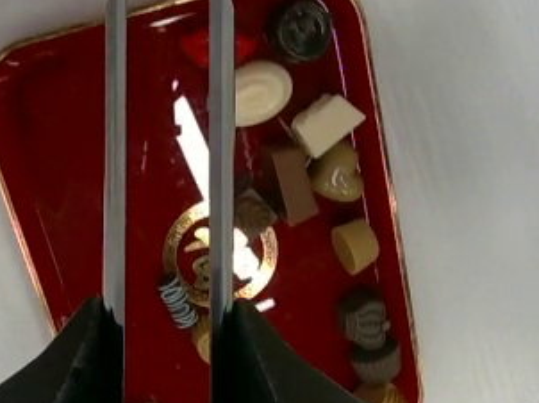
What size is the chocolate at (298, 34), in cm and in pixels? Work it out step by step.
Real size ≈ 2.6 cm
Endpoints: (281, 52), (326, 7)
Size in pixels = √((326 − 281)² + (52 − 7)²) = 64 px
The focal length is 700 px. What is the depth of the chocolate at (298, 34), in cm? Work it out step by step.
Depth = focal length × real size / size in pixels = 700 × 2.6 / 64 = 28.4 cm
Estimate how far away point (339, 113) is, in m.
0.30
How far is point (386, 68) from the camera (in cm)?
31.8
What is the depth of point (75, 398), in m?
0.09
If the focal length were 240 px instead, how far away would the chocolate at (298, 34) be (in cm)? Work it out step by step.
Depth = focal length × real size / size in pixels = 240 × 2.6 / 64 = 9.8 cm
